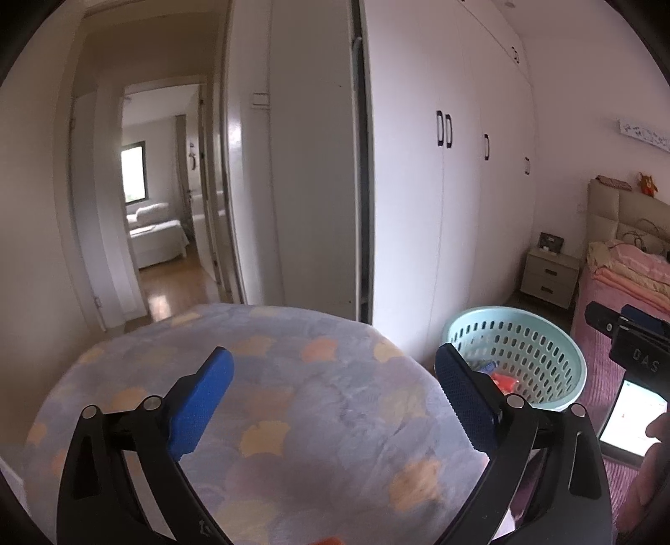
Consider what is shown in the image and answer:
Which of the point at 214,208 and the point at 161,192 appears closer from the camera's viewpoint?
the point at 214,208

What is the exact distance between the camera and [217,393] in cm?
9.1

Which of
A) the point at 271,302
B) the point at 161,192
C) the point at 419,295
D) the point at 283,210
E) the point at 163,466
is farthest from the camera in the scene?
the point at 161,192

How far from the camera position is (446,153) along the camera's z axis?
2.428 feet

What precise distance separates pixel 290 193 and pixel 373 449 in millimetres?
881

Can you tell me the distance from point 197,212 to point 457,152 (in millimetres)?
2612

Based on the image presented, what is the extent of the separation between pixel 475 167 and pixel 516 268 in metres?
1.196

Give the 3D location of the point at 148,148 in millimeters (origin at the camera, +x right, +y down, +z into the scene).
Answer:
(-3553, -2444, 3470)

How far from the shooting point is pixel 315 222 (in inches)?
32.21

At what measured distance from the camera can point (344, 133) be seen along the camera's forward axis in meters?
0.583

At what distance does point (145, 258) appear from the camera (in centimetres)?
290.8

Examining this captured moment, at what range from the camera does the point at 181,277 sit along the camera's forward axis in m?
2.635

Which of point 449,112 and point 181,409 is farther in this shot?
point 449,112

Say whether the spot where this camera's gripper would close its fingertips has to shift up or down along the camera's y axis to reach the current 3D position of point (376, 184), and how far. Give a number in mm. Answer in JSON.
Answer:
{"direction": "up", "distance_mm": 255}

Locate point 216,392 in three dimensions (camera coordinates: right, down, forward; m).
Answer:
(-0.049, 0.047, 0.090)

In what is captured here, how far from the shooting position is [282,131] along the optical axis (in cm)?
85.1

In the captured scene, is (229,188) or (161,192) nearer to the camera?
(229,188)

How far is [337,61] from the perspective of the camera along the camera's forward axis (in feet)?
1.674

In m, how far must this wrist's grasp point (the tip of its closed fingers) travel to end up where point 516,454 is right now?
0.101

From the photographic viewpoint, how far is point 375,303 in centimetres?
71.2

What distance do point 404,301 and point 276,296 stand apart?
2.111ft

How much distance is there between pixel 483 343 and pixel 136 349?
0.627 meters

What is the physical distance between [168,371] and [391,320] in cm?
65.4

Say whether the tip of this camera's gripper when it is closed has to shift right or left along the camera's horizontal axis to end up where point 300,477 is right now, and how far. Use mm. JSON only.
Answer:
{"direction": "left", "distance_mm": 30}

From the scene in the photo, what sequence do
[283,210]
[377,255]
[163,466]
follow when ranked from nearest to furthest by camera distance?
[163,466], [377,255], [283,210]

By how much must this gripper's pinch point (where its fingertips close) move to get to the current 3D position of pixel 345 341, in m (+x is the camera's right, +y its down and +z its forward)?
(0.014, 0.054, 0.219)

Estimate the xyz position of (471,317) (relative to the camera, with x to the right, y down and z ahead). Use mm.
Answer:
(253, 74, 427)
